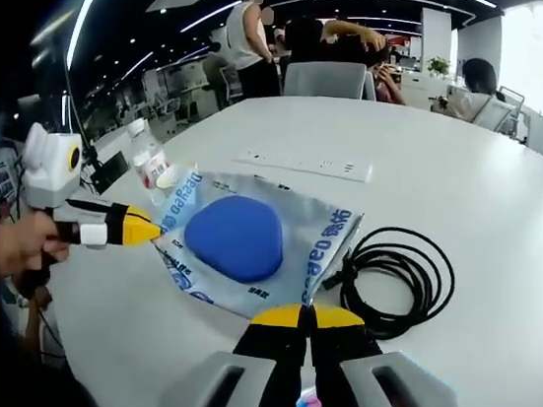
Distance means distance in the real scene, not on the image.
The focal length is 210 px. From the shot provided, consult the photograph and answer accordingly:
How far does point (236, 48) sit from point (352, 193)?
5.201 feet

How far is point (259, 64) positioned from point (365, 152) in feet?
4.513

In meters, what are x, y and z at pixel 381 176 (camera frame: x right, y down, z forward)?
(0.198, -0.050, 0.337)

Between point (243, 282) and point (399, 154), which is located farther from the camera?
point (399, 154)

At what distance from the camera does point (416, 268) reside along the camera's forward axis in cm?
18.6

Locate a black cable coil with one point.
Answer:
[395,280]

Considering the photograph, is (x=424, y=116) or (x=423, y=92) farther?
(x=423, y=92)

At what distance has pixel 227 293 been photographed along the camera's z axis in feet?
0.564

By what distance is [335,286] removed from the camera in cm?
20.5

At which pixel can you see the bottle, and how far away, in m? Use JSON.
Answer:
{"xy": [149, 164], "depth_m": 0.298}

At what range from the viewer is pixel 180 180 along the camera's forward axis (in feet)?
0.809

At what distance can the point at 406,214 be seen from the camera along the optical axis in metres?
0.261

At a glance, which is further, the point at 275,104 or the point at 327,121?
the point at 275,104

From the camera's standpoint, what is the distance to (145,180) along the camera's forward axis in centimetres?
31.2

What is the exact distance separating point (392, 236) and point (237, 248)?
0.196m

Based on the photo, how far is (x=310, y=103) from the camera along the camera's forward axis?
2.545 ft

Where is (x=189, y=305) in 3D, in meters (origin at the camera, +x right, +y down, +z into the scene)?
(-0.104, 0.121, 0.218)

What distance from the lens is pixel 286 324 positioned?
8.5 cm

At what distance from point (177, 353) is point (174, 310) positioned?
56 millimetres
